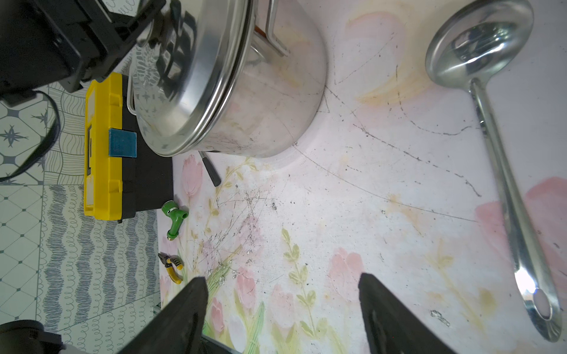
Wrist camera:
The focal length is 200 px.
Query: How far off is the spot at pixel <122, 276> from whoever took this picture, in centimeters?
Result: The spot at pixel <122, 276> sits about 62.6 cm away.
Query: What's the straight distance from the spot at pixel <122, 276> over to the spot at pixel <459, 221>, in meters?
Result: Somewhere around 0.845 m.
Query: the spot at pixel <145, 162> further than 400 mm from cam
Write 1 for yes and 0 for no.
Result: 1
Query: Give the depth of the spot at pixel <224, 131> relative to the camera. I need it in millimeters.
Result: It's roughly 223 mm from the lens.
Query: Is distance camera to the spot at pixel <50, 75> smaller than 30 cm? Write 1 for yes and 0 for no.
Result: 1
